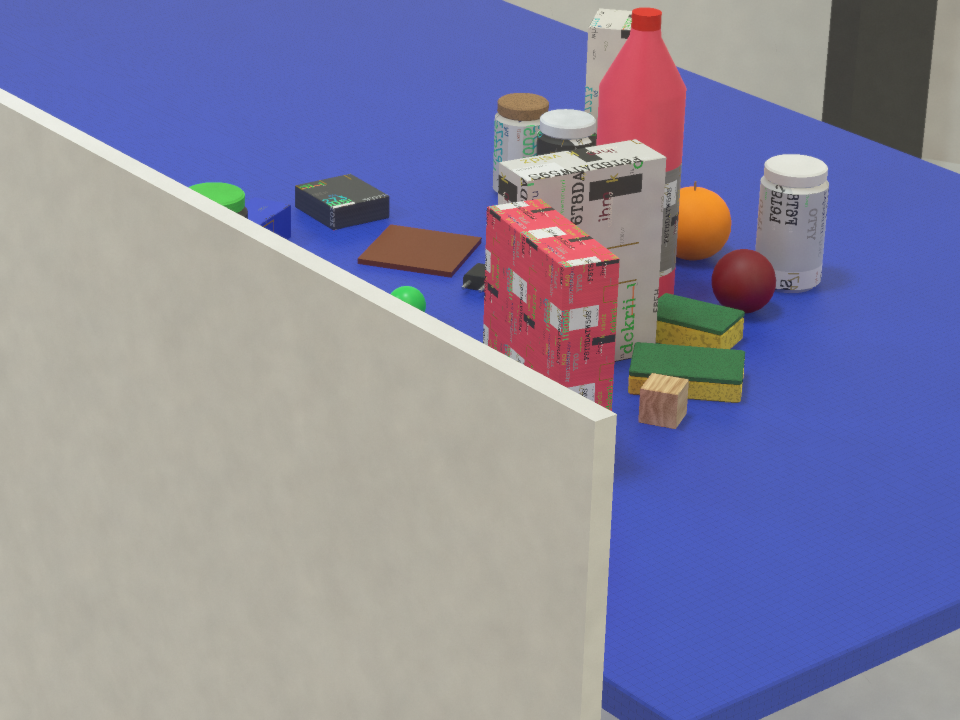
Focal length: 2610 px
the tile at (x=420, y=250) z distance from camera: 282 cm.
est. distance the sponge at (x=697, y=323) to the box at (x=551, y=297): 33 cm.
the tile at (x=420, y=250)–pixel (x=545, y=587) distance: 98 cm.
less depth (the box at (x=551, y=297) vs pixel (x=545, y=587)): Pixel (x=545, y=587).
